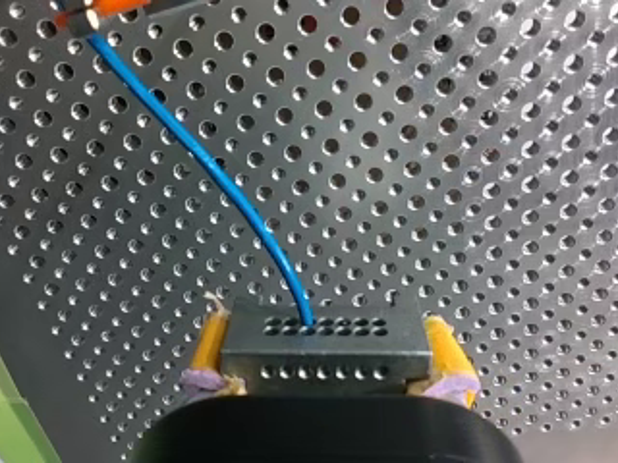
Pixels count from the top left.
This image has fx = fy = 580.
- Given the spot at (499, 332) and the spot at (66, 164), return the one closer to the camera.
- The spot at (66, 164).
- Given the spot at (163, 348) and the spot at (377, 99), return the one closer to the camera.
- The spot at (377, 99).
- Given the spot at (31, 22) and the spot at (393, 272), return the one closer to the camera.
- The spot at (31, 22).
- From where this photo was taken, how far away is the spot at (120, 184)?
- ~315 millimetres.
